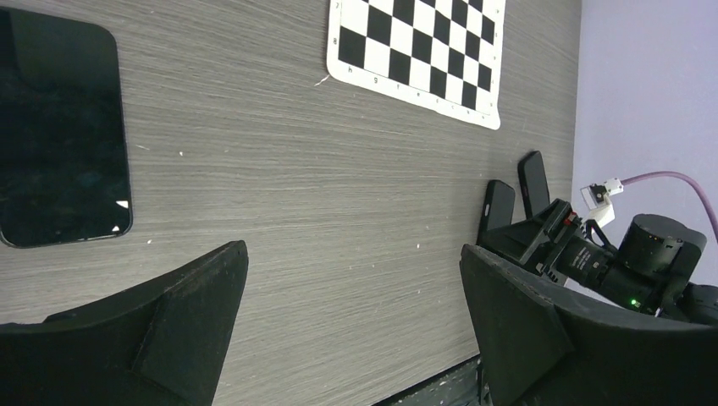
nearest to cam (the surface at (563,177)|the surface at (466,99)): the surface at (466,99)
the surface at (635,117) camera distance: 74.5cm
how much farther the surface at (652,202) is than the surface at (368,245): 29.9cm
